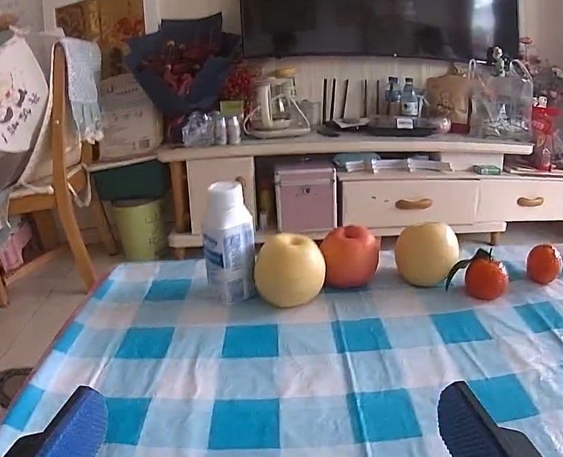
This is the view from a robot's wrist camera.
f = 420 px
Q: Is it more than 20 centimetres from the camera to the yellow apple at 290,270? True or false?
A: true
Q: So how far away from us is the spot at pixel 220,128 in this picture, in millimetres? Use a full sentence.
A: Seen from the camera, the spot at pixel 220,128 lies at a depth of 1447 millimetres.
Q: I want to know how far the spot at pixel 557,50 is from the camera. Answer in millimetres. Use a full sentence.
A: From the viewpoint of this photo, the spot at pixel 557,50 is 1608 millimetres away.
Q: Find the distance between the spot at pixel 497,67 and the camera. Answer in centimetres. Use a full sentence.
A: The z-distance from the camera to the spot at pixel 497,67 is 155.4 centimetres.
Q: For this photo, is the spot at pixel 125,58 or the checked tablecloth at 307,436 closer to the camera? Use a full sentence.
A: Between the spot at pixel 125,58 and the checked tablecloth at 307,436, the one closer to the camera is the checked tablecloth at 307,436.
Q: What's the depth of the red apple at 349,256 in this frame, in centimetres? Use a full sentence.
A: The z-distance from the camera to the red apple at 349,256 is 48.8 centimetres.
